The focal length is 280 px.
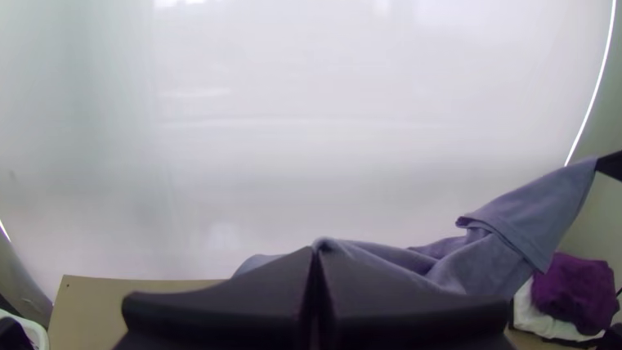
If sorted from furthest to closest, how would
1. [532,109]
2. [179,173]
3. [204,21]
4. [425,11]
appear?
[532,109], [179,173], [425,11], [204,21]

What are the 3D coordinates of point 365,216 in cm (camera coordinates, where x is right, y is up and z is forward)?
(12.2, -9.2, 61.7)

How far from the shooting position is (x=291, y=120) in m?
0.457

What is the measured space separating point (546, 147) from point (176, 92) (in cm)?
99.3

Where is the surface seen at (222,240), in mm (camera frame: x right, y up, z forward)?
(-188, -137, 567)

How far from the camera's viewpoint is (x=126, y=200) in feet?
1.525

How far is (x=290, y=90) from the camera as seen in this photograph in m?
0.428

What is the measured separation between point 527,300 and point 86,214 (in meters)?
0.910

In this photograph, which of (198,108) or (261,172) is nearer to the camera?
(198,108)

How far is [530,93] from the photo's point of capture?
0.530 metres

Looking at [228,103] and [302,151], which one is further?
[302,151]

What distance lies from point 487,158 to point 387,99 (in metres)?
0.355

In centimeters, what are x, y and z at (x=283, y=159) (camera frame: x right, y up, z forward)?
(-4.9, 2.7, 49.3)

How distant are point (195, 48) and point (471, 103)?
529 mm

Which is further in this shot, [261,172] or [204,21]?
[261,172]

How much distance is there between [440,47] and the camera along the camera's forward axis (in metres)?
0.431

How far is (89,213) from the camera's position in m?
0.458

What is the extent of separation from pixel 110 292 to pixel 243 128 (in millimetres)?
394

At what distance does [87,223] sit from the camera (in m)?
0.469

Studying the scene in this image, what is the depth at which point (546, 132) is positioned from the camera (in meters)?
0.625

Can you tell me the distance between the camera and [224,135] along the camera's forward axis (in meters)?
0.443

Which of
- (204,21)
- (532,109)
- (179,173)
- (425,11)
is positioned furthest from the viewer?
(532,109)

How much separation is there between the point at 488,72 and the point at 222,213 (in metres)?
0.617
